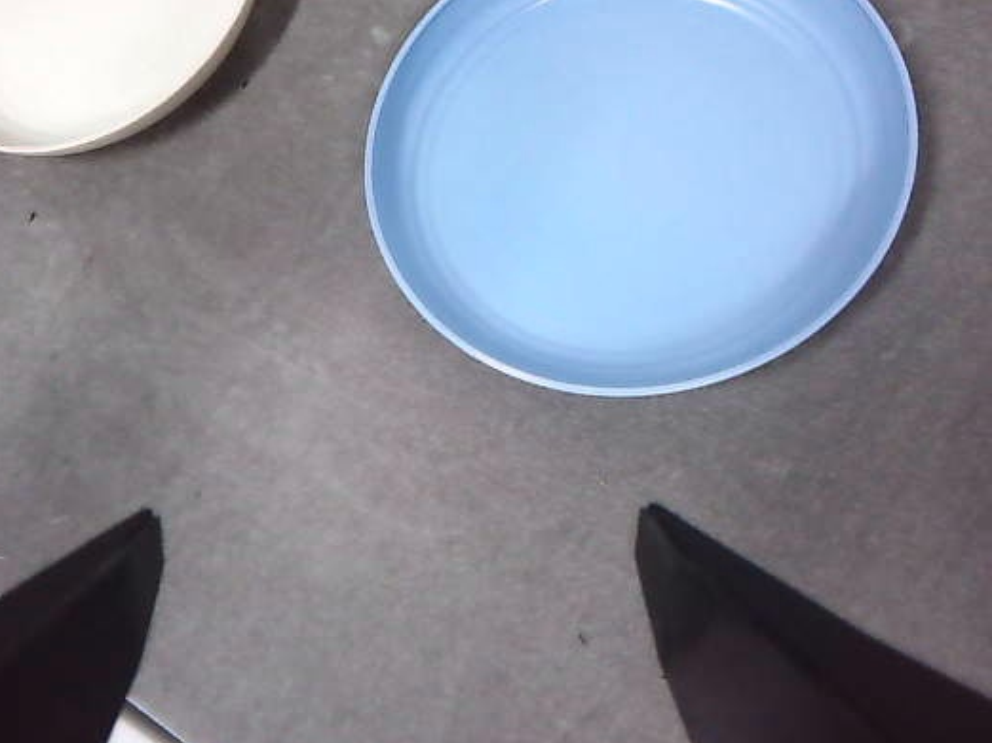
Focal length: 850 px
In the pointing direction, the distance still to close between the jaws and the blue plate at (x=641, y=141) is 24.2 cm.
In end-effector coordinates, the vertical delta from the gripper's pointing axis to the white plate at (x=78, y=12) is 6.4 cm up.
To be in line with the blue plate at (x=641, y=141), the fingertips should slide 9.6 cm to the right.
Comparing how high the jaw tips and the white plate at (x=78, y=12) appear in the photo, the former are lower.
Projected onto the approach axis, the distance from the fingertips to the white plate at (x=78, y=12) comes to 36.6 cm.
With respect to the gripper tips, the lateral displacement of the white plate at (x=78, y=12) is 16.4 cm to the left.
